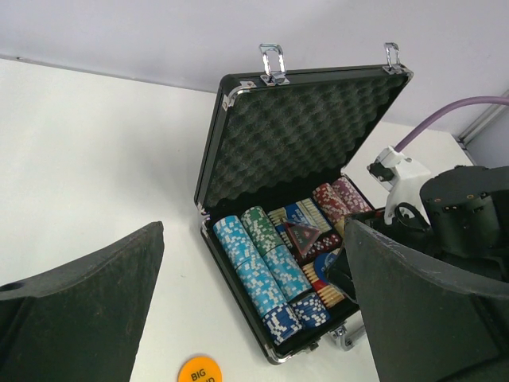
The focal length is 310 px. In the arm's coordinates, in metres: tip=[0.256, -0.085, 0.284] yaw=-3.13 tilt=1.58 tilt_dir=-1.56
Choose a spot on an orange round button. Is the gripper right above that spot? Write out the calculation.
Orange round button: pixel (200, 369)
Spot straight below the gripper: (187, 358)
Offset right in the image: about 0.016 m
Offset up in the image: about -0.011 m
Image right, in the arm's axes = (cos(yaw), sin(yaw)) = (cos(-3.13), sin(-3.13)) = (-1.000, -0.012)
Image up, in the arm's axes = (-sin(yaw), cos(yaw)) = (0.012, -1.000)
Move = offset right * image right + offset up * image up = 0.016 * (-1.000, -0.012) + (-0.011) * (0.012, -1.000) = (-0.016, 0.011) m
Target = tip + move = (0.256, -0.085) + (-0.016, 0.011) = (0.240, -0.074) m
Distance to move = sqrt((-0.016)^2 + 0.011^2) = 0.019 m
Lined up (within 0.02 m)? 0.019 < 0.02, so yes
